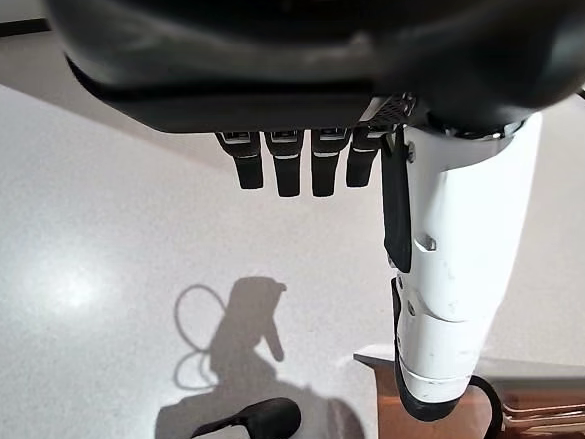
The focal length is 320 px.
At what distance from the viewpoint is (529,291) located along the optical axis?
2.630 ft

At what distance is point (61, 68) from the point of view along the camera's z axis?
0.864 meters

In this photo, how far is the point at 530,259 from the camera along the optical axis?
0.847 metres

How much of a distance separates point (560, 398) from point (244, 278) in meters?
0.527

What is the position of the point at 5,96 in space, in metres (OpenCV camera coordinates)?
(-0.682, -0.293, 0.792)

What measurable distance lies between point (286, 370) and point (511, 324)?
0.547 m

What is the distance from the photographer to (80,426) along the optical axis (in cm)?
53.4

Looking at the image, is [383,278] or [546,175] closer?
[383,278]

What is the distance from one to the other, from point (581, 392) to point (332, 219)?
1.760 ft

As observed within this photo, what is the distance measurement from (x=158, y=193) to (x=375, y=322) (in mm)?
559

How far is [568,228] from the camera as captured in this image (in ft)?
3.027

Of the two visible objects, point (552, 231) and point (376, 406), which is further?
point (552, 231)

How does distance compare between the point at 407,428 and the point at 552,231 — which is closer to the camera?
the point at 407,428

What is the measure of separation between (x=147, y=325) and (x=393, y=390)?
1.585 feet

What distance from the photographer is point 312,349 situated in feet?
2.115

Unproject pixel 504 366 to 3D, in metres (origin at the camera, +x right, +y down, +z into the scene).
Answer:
(0.469, 0.325, 0.703)

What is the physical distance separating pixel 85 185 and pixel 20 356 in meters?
0.344

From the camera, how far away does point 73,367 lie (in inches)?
22.38

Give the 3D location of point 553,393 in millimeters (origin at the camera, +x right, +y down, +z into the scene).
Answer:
(270, 180, 326)

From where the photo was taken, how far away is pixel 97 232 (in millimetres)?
681

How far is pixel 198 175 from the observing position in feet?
2.582
